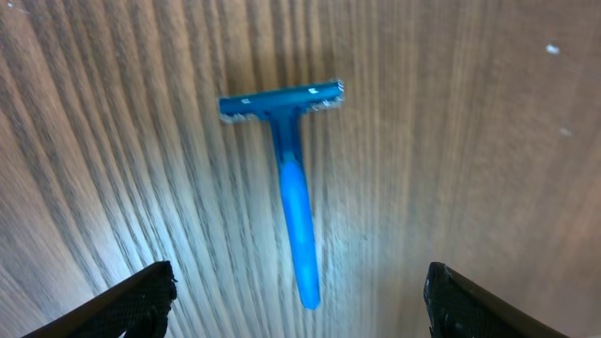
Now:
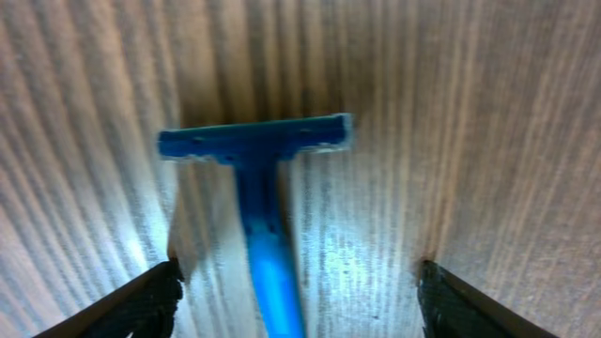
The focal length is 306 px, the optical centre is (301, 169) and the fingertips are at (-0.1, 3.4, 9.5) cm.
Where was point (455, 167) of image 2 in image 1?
[410, 115]
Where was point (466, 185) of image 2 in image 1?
[419, 127]
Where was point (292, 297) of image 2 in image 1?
[308, 211]
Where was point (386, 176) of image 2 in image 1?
[365, 124]
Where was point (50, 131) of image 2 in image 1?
[131, 107]
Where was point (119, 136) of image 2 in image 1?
[182, 107]
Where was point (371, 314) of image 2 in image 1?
[361, 234]
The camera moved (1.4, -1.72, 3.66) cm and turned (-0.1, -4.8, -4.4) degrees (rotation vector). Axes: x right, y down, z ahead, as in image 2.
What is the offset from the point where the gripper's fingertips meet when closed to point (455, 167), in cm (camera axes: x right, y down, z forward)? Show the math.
Same point in image 1: (410, 115)
Lens distortion: small
With the camera's turn undone = (410, 115) rotated by (0.1, 4.8, 4.4) degrees = (444, 122)
Parallax in y = 122 - 167 = -45 px
Pixels from centre = 122 - 169 = -47 px
Depth = (focal length · move down - pixels from centre · move ahead) / parallax = (306 · (-1.72) - (-47) · 3.66) / (-45) = (-526.32 - (-172.02)) / (-45) = -354.3 / (-45) = 7.9 cm
Right of the camera = (x - centre x) · depth / focal length = (455 - 301) · 7.9 / 306 = 4.0 cm
Down from the camera = (y - centre y) · depth / focal length = (167 - 169) · 7.9 / 306 = -0.1 cm
Offset = (right, down, depth) - fingertips = (4.0, -0.1, 7.9) - (-0.1, 3.4, 9.5) = (4.1, -3.5, -1.6) cm
Between the fingers? no
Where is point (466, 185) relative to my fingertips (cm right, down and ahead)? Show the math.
Same point in image 1: (419, 127)
Lens distortion: small
With the camera's turn undone = (419, 127) rotated by (0.1, 4.8, 4.4) degrees = (453, 135)
Parallax in y = 135 - 185 = -50 px
Pixels from centre = 135 - 169 = -34 px
Depth = (focal length · move down - pixels from centre · move ahead) / parallax = (306 · (-1.72) - (-34) · 3.66) / (-50) = (-526.32 - (-124.44)) / (-50) = -401.88 / (-50) = 8.0 cm
Right of the camera = (x - centre x) · depth / focal length = (466 - 301) · 8.0 / 306 = 4.3 cm
Down from the camera = (y - centre y) · depth / focal length = (185 - 169) · 8.0 / 306 = 0.4 cm
Offset = (right, down, depth) - fingertips = (4.3, 0.4, 8.0) - (-0.1, 3.4, 9.5) = (4.4, -3.0, -1.5) cm
Between the fingers? no
